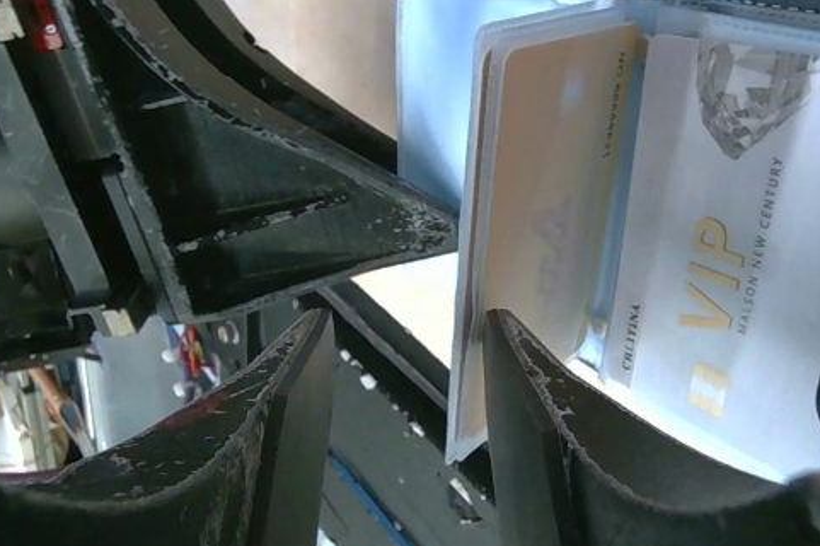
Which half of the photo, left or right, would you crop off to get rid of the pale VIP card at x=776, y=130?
right

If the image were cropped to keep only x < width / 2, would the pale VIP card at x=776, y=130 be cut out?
yes

